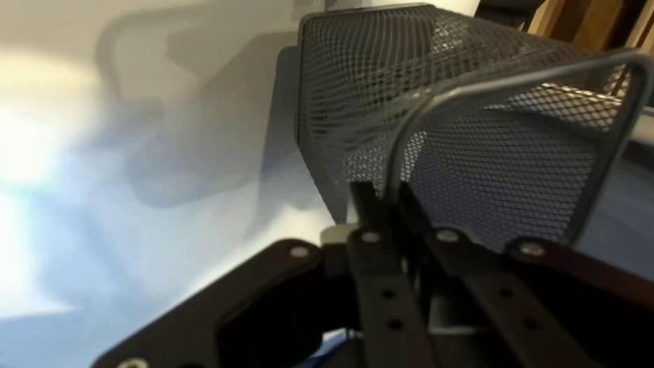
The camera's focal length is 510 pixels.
Seen from the camera, pixel x=460, y=364 lies at a depth of 9.1 cm.
Looking through the camera, pixel x=63, y=315 is about 27.3 cm away.
distance from pixel x=164, y=56 to pixel x=185, y=157 is roughly 5.6 cm
Along the camera's viewing axis, pixel x=218, y=189 is 28.0 cm out.
From the look of it, pixel x=280, y=48 is 25.4 cm from the camera.
The distance from pixel x=160, y=60 to pixel x=218, y=189 is 8.3 cm.
The camera depth at pixel x=160, y=60 is 22.6 cm.
The depth of pixel x=185, y=157 is 25.8 cm.
